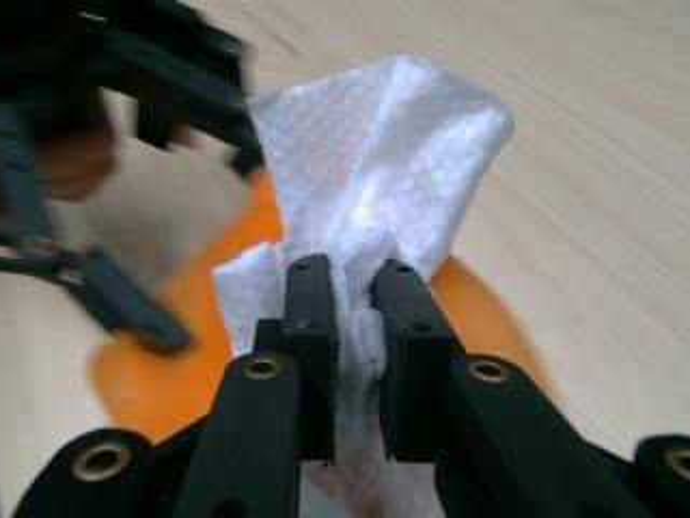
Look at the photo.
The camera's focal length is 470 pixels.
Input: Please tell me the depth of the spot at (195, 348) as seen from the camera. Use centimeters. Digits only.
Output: 10.7
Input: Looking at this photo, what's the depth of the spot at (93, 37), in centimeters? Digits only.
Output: 14.1
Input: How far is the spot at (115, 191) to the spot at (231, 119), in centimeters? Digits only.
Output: 15.4
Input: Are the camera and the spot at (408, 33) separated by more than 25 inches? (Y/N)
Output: N
